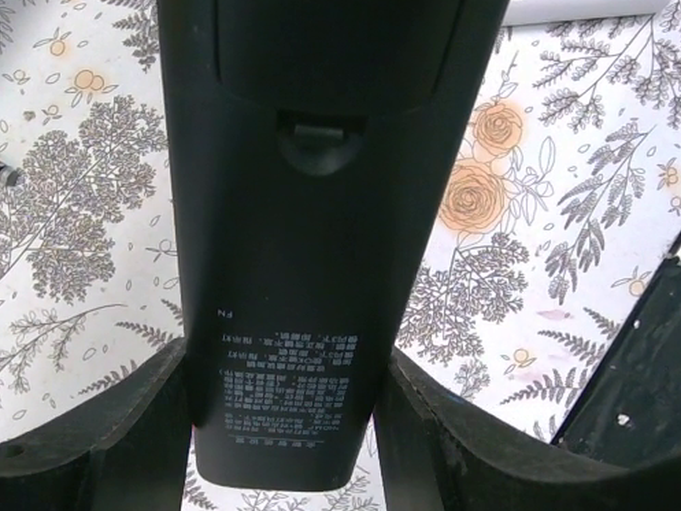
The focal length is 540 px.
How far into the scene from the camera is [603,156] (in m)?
0.31

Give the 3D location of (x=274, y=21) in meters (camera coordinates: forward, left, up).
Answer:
(0.070, 0.009, 0.030)

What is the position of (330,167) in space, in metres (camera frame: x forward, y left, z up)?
(0.085, 0.002, 0.013)

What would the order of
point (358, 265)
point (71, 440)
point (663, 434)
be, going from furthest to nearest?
point (663, 434) → point (358, 265) → point (71, 440)

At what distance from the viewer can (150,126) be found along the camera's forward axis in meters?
0.29

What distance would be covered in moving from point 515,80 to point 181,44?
27.3 cm

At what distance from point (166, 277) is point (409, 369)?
19.9 centimetres

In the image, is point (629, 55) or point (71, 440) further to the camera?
point (629, 55)

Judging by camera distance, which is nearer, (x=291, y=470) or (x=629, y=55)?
(x=291, y=470)

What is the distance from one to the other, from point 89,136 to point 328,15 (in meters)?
0.26

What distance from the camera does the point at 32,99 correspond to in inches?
11.42

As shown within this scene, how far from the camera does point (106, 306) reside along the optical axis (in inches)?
11.13

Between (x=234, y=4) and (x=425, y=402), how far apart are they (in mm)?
72

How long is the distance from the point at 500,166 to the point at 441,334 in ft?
0.32

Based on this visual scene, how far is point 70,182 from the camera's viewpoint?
11.32 inches

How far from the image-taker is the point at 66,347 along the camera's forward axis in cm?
27.9

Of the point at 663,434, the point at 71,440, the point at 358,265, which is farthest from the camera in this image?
the point at 663,434

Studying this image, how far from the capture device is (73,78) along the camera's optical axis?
293 millimetres

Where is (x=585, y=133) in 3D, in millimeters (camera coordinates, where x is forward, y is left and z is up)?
(311, -134, 66)

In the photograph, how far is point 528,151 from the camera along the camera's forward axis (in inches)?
12.10

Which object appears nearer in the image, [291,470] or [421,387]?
[421,387]

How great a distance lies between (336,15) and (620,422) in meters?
0.30

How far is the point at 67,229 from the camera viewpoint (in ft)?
0.94
